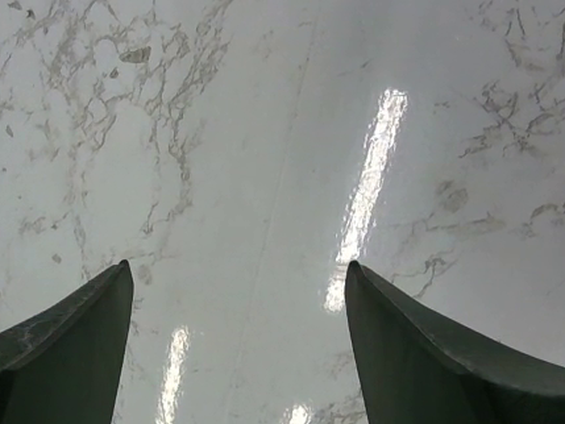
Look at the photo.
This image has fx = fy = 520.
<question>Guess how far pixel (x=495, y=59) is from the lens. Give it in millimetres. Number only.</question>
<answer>201</answer>
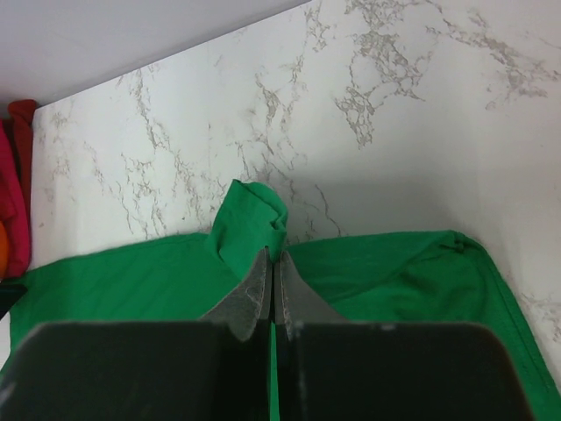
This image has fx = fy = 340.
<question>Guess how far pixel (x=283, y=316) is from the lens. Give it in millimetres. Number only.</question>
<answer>81</answer>
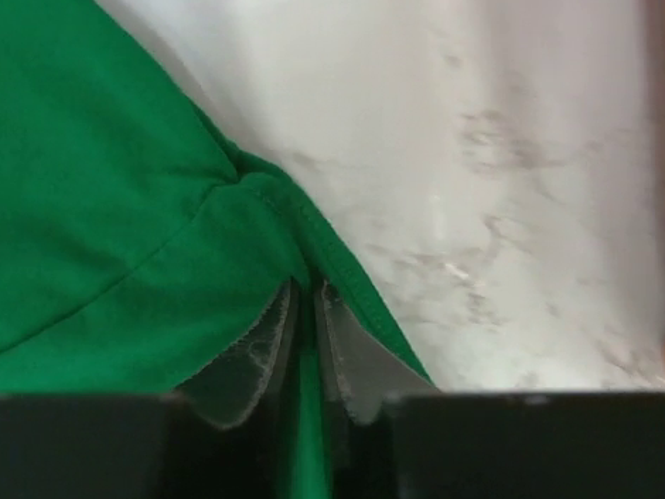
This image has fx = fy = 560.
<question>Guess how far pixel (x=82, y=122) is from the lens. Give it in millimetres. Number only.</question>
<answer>134</answer>
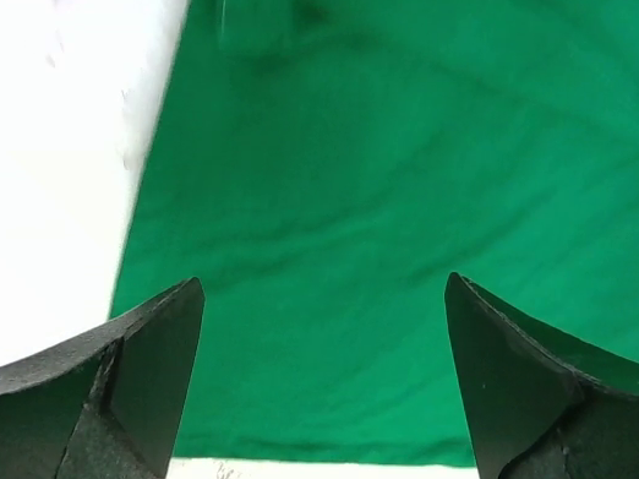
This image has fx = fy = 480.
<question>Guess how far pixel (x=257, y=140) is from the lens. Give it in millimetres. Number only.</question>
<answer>182</answer>
